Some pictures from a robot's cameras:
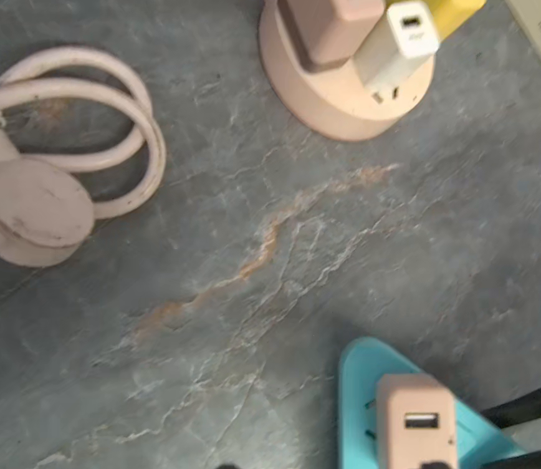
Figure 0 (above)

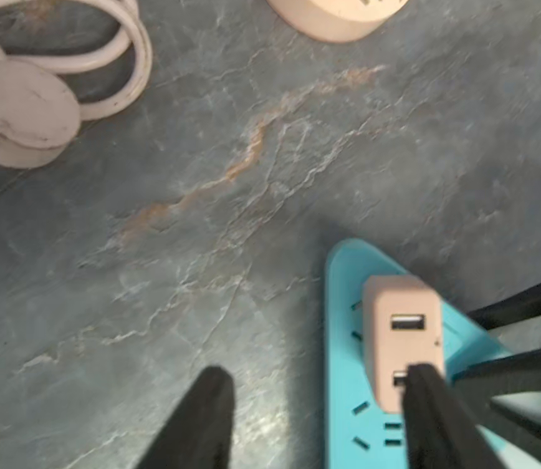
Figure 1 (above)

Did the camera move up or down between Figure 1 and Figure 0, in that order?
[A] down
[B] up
[B] up
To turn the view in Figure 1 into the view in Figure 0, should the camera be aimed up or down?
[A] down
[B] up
[B] up
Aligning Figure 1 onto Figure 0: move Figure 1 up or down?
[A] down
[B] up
[A] down
